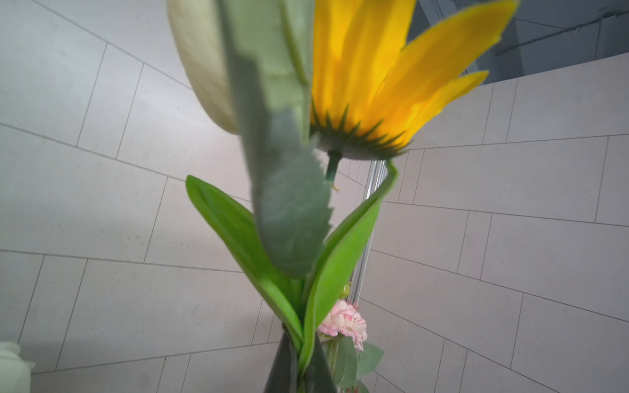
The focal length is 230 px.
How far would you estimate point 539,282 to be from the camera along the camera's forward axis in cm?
38.6

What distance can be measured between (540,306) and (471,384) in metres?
0.169

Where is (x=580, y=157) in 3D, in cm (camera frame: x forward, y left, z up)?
(39.2, -42.4, 5.9)

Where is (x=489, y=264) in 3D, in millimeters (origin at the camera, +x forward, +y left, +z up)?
(436, -319, -116)

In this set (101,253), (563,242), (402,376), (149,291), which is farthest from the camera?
(402,376)

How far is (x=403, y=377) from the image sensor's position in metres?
0.483

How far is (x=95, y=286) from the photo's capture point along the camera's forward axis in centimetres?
27.8

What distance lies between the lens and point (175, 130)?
32.0 centimetres

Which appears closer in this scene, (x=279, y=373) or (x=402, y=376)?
(x=279, y=373)

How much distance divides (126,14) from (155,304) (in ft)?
1.164

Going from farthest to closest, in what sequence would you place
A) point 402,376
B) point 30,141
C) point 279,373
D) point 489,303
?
point 402,376
point 489,303
point 30,141
point 279,373

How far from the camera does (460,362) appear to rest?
1.404 feet

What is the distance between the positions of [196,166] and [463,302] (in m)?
0.522

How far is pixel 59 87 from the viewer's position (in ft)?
0.807

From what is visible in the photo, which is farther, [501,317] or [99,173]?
[501,317]

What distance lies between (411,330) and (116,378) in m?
0.514

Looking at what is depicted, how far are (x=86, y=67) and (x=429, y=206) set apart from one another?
0.605 meters

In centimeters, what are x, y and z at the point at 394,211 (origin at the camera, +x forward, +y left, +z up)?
(58.3, -19.7, -3.6)

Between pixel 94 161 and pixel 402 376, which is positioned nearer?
pixel 94 161

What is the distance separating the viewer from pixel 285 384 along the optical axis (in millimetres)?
61

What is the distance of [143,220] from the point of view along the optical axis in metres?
0.304

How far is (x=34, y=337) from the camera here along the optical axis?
0.809 ft

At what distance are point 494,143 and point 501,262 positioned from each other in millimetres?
214
